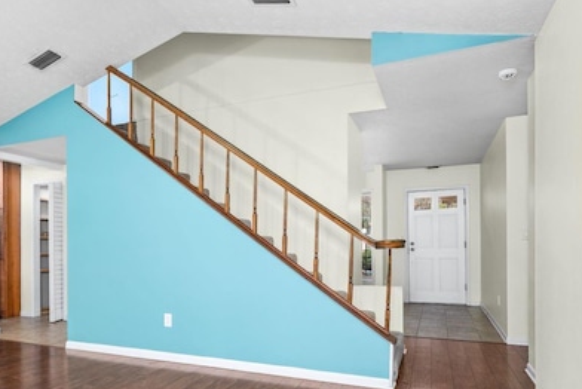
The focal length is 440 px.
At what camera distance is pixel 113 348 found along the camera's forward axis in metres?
3.79

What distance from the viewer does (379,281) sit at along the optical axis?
19.3 ft

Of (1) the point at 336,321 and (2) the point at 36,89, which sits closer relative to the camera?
(1) the point at 336,321

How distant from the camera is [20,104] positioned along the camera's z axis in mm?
4228

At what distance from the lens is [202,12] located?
323 cm

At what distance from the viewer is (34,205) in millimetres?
5720

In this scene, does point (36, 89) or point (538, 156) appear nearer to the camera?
point (538, 156)

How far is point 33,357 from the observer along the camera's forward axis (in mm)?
3607

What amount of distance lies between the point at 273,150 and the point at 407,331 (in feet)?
8.34

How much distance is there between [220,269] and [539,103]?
2.40 metres

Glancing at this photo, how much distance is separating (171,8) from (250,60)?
1462 millimetres

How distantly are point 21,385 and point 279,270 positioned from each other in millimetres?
2054

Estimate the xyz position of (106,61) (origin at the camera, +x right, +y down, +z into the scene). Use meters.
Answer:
(-1.74, -1.23, 4.06)

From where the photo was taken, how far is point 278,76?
15.0 ft

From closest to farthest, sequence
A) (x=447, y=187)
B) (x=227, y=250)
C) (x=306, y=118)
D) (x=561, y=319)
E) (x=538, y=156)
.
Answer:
(x=561, y=319)
(x=538, y=156)
(x=227, y=250)
(x=306, y=118)
(x=447, y=187)

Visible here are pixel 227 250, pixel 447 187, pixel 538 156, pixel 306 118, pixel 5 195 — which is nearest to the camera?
pixel 538 156

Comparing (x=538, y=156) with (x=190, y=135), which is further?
(x=190, y=135)

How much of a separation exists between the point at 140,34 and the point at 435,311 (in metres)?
5.29

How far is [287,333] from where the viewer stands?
3.29 meters

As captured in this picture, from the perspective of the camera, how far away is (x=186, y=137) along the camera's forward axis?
476cm

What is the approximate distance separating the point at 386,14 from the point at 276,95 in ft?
6.00

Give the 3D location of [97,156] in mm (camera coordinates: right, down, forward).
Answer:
(-1850, -358, 4051)

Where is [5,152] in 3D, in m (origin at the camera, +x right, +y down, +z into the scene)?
(-3.22, -0.48, 4.66)
